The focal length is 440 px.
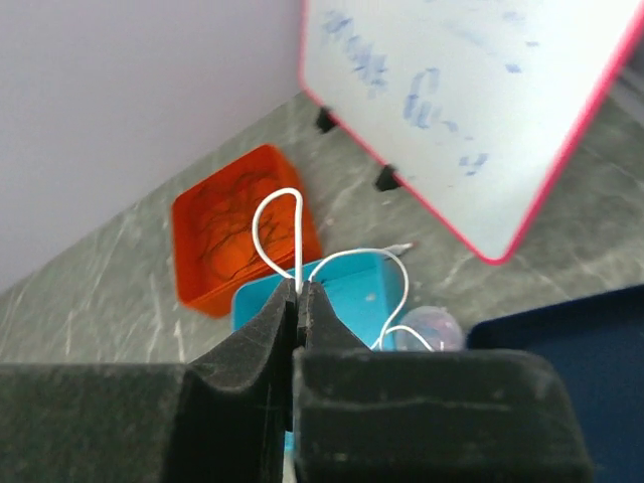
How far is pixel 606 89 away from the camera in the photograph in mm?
284

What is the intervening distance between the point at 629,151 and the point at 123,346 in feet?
2.245

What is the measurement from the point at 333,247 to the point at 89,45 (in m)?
0.414

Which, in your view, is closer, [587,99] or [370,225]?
[587,99]

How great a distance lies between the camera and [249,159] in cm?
61.0

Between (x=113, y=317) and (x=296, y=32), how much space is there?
0.514m

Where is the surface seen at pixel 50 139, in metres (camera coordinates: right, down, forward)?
(-0.408, -0.154, 0.648)

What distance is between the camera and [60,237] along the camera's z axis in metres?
0.802

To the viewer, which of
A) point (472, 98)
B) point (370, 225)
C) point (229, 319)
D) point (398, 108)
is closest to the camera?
point (472, 98)

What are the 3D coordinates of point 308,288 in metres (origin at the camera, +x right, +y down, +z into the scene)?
(-0.004, 0.014, 0.134)

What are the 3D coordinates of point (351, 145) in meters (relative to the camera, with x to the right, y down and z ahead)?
(0.041, -0.133, 0.602)

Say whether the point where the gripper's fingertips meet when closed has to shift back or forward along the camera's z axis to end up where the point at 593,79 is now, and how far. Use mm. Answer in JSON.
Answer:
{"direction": "forward", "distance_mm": 139}

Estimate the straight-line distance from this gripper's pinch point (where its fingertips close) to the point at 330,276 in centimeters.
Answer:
36.8

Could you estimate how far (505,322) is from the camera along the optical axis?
38.0 centimetres

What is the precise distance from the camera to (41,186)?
706 mm

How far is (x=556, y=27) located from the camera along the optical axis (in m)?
0.300

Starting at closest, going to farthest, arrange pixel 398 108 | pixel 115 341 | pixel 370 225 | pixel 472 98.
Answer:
pixel 472 98 → pixel 398 108 → pixel 370 225 → pixel 115 341

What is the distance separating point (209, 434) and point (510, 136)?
0.372m

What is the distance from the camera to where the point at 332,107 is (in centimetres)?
59.2

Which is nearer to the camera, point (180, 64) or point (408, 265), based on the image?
point (408, 265)

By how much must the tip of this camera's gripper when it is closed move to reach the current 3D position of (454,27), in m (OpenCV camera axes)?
(0.121, -0.204, 0.227)

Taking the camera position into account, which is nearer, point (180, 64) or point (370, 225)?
point (370, 225)

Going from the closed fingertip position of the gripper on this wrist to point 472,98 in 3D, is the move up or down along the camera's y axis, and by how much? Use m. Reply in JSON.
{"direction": "up", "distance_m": 0.144}

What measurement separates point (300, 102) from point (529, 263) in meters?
0.426

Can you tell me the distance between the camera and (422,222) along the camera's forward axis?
0.504 metres

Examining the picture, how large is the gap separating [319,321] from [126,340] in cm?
63.0

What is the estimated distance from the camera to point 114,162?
0.709 meters
